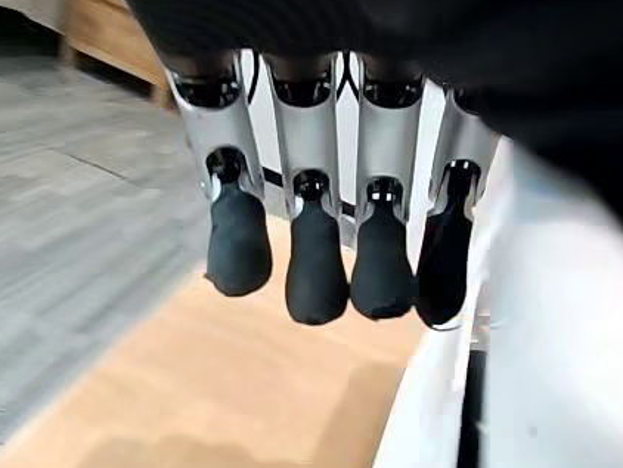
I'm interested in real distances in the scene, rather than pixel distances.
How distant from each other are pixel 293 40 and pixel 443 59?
0.66 inches

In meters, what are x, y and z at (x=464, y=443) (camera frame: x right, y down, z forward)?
(0.023, 0.032, 0.066)

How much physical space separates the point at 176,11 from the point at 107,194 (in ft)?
3.550

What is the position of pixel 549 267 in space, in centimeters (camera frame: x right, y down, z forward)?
(3.2, 0.5, 5.9)

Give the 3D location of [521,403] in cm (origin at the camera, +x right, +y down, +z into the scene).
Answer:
(3.5, 2.8, 7.1)

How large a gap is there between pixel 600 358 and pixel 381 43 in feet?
0.176

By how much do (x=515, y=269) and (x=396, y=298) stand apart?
0.022 m

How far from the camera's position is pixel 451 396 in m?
0.074

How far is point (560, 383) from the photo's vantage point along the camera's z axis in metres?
0.065

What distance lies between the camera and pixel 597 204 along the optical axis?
6.2 cm

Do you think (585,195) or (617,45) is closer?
(617,45)

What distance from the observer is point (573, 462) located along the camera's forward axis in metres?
0.060

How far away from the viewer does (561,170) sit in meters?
0.063

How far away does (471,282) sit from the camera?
0.266 ft

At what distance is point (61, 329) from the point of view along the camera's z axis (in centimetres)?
80.1

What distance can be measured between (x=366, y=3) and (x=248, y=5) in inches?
0.49

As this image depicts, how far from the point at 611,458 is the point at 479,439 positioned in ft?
0.058

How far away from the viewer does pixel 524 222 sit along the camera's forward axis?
64 mm

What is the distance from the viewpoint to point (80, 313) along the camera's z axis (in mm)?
841
